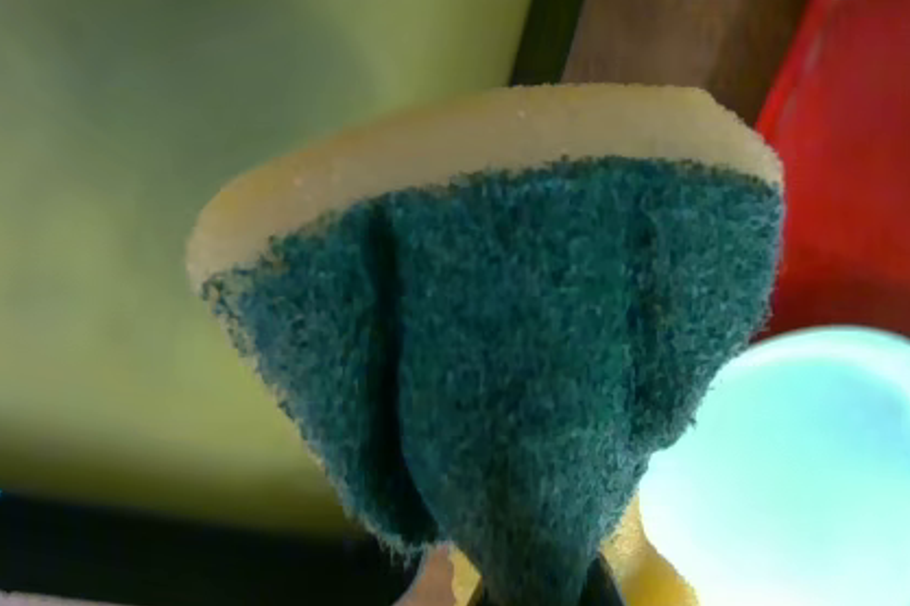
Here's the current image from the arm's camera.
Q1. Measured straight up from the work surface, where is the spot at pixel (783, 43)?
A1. About 0.000 m.

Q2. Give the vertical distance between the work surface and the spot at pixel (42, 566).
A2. About 0.029 m.

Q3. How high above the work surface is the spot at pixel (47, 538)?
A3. About 0.018 m.

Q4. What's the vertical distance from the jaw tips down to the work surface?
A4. About 0.141 m.

